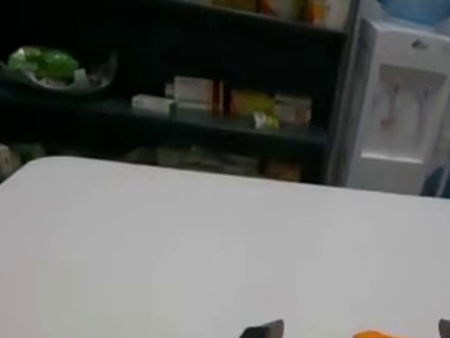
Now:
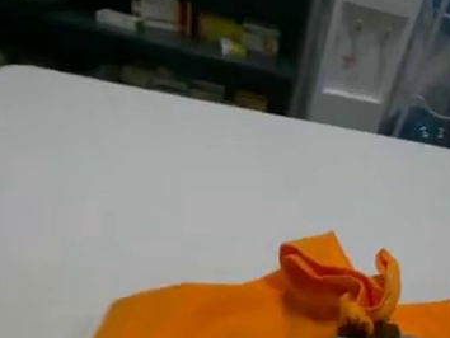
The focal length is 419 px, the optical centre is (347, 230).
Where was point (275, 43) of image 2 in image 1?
[308, 113]
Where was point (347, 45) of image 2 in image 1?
[385, 107]
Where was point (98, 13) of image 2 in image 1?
[134, 99]
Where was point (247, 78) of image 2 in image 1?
[279, 149]
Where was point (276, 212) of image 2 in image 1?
[393, 328]
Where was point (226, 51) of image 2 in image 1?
[260, 124]
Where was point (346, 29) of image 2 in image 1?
[383, 92]
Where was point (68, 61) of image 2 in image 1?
[102, 148]
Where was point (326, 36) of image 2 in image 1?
[362, 100]
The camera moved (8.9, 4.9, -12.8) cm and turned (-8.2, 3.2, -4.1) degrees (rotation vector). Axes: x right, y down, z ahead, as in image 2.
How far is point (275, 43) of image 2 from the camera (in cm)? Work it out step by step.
Match in image 1: (308, 113)
Lens distortion: small
With the camera's turn undone = (308, 113) rotated by (8.2, -3.2, 4.1) degrees = (293, 41)
Disparity in x = 293 - 275 = 18 px
Pixels from centre = 293 - 347 = -54 px
Depth = (focal length * move right - pixels from centre * move ahead) / disparity = (419 * 8.9 - (-54) * (-12.8)) / 18 = (3729.1 - 691.2) / 18 = 3037.9 / 18 = 168.8 cm
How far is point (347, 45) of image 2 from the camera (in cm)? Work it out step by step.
Match in image 1: (385, 107)
Lens distortion: small
With the camera's turn undone = (385, 107) rotated by (8.2, -3.2, 4.1) degrees = (374, 42)
Disparity in x = 374 - 347 = 27 px
Pixels from centre = 374 - 347 = 27 px
Depth = (focal length * move right - pixels from centre * move ahead) / disparity = (419 * 8.9 - 27 * (-12.8)) / 27 = (3729.1 - (-345.6)) / 27 = 4074.7 / 27 = 150.9 cm
